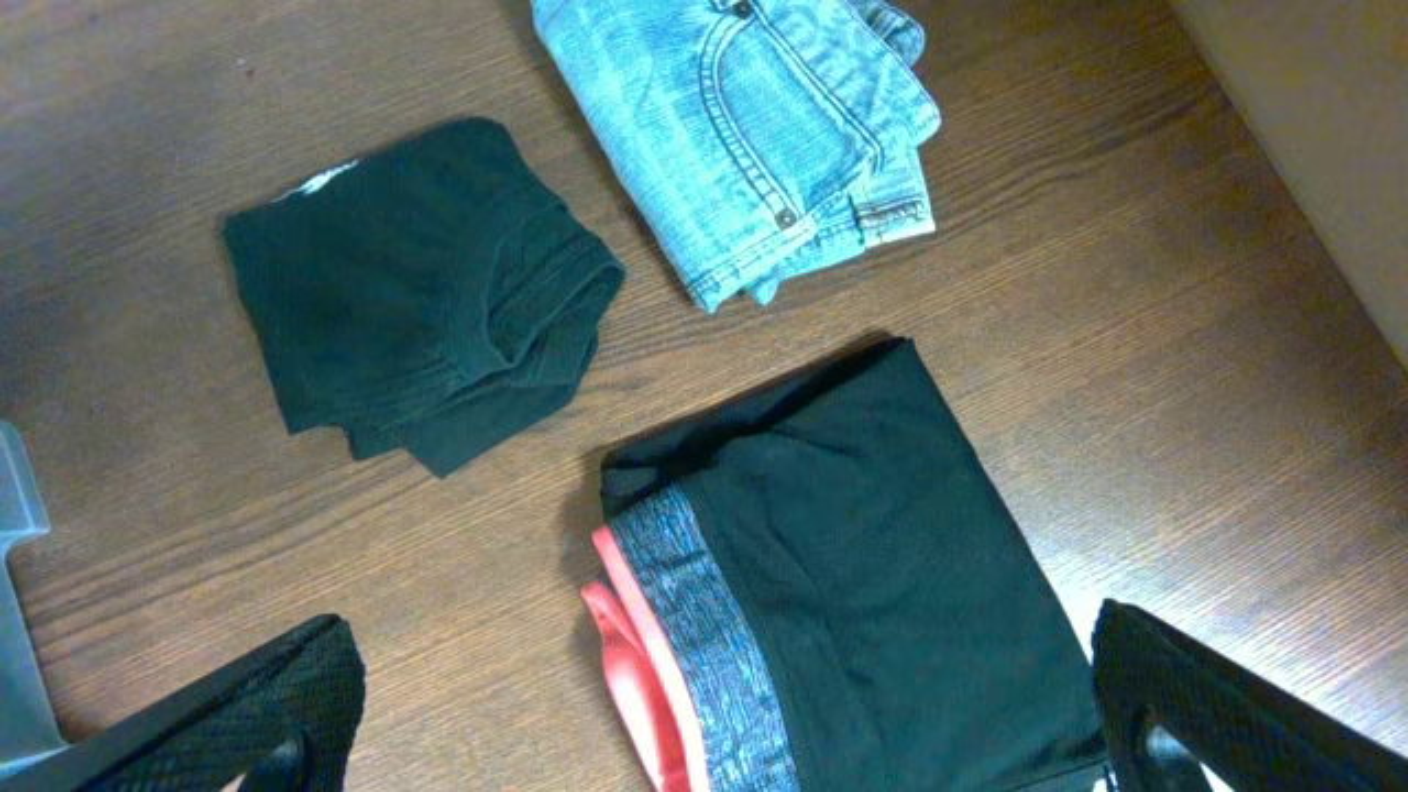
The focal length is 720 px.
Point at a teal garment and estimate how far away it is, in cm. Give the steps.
Pixel: (427, 276)
Opposite edges: (271, 379), (582, 227)
Apparent size = √((582 − 271)² + (379 − 227)²) = 346 px
True size ≈ 16.3 cm
Depth = focal length × true size / apparent size = 720 × 16.3 / 346 = 33.9 cm
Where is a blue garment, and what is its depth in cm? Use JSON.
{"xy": [760, 108], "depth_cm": 35.1}
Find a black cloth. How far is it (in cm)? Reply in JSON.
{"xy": [867, 546], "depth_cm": 33.6}
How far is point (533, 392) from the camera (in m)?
0.35
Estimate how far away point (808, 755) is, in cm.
30.2
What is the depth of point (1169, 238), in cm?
39.1
